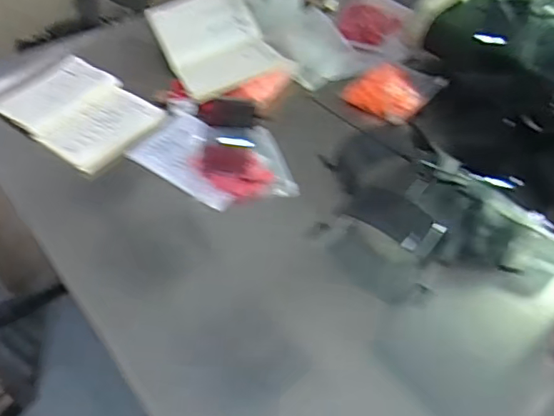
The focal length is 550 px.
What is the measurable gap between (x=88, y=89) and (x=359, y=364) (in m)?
0.90

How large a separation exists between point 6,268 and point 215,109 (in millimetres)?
901

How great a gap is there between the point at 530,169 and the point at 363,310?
65.1cm

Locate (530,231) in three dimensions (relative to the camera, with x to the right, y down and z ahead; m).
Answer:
(0.389, 0.036, 0.848)

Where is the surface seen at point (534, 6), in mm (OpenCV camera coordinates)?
(420, -330, 902)

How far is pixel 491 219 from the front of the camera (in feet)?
2.88

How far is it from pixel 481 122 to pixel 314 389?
2.795 ft

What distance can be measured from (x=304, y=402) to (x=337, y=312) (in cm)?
25.5

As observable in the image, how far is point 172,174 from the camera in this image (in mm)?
827

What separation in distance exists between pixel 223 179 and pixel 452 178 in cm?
34.6

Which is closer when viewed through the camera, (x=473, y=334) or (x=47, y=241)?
(x=473, y=334)

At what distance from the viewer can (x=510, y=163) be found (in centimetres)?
87.1

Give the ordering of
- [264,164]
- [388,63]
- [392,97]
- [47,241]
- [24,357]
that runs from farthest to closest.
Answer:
[47,241]
[24,357]
[388,63]
[392,97]
[264,164]

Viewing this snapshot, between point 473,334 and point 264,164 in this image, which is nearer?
point 264,164

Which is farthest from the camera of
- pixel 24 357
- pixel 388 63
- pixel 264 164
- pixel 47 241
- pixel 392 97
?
pixel 47 241

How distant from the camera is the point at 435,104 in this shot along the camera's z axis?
98.7 cm

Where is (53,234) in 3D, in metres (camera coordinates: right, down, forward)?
(-0.721, 0.084, 1.785)

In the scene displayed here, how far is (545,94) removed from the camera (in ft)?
2.63

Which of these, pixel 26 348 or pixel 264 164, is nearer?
pixel 264 164

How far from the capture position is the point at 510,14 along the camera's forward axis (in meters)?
0.91

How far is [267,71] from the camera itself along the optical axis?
0.95 metres

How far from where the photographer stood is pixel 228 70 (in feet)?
3.10

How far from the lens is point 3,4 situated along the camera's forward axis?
164.7 cm
